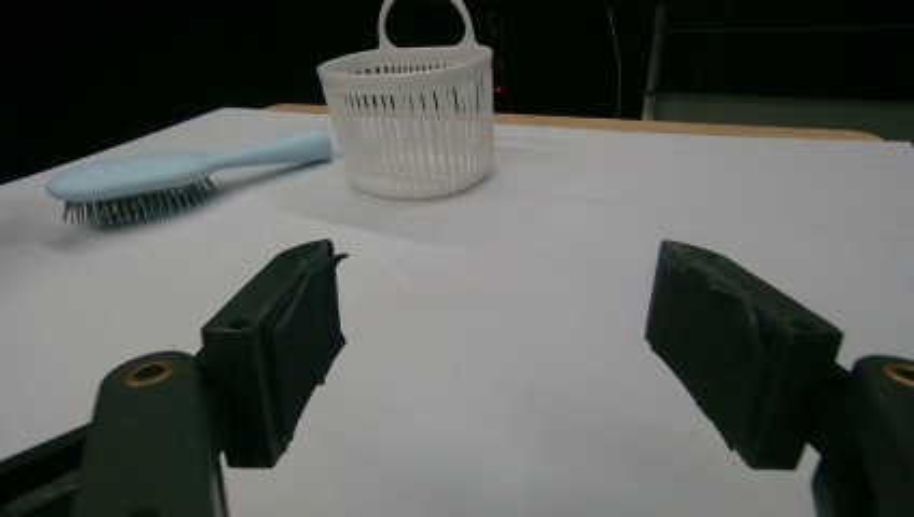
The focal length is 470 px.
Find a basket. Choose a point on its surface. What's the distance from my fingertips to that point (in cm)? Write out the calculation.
Where the fingertips would meet: at (493, 285), depth ≈ 11.2 cm
Basket: at (408, 95), depth ≈ 30.6 cm
Forward = object depth - fingertip depth = 30.6 - 11.2 = 19.4 cm
Right of the fingertips ≈ -4.0 cm
Down from the fingertips ≈ -11.3 cm
Total distance = √(forward² + right² + down²) = √(19.4² + (-4.0)² + (-11.3)²) = 22.8 cm
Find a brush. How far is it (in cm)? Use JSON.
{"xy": [121, 190], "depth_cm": 35.1}
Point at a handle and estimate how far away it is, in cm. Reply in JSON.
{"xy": [468, 42], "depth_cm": 34.9}
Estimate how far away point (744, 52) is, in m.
1.377
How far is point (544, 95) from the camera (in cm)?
166.7
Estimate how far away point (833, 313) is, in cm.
21.5
